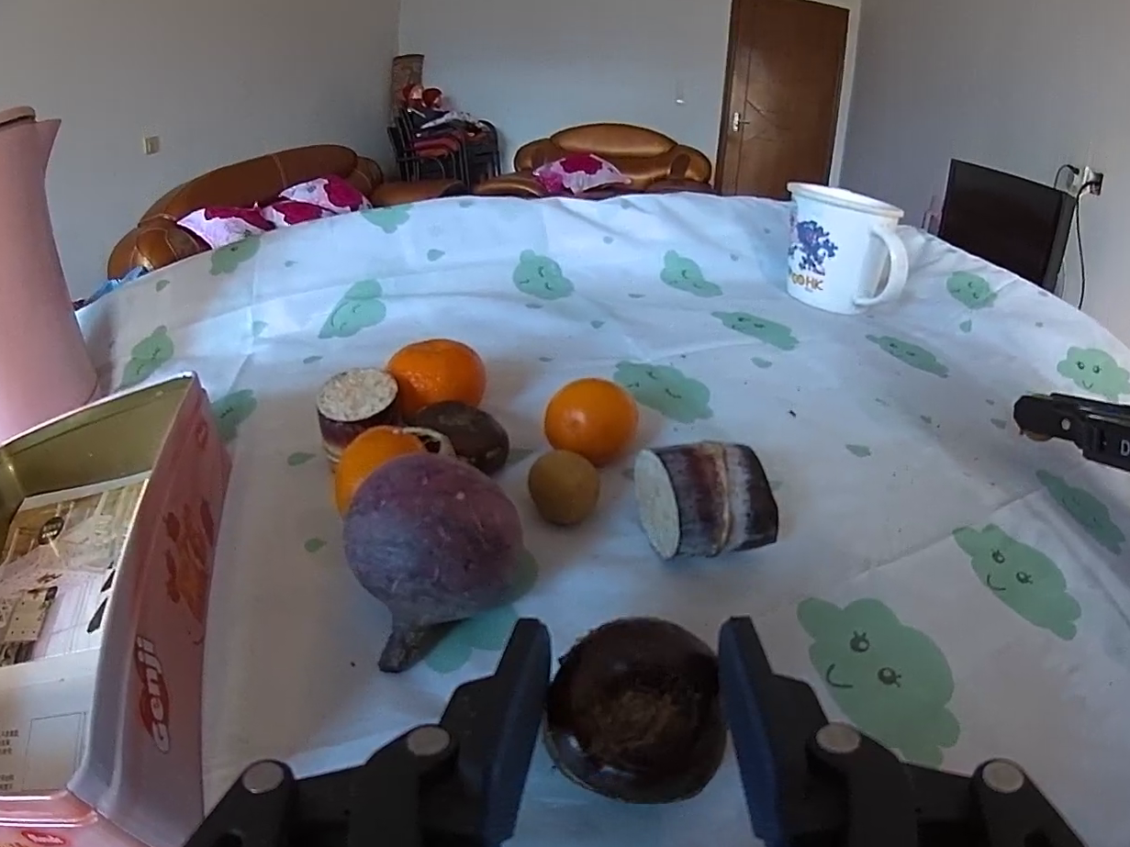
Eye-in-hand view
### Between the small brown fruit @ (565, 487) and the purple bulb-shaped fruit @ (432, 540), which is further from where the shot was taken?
the small brown fruit

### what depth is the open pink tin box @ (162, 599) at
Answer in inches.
roughly 4.7 inches

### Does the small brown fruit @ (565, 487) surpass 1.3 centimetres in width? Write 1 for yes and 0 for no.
1

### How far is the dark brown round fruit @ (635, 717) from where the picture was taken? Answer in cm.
roughly 10.5 centimetres

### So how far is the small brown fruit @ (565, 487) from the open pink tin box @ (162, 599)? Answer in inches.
roughly 5.5 inches

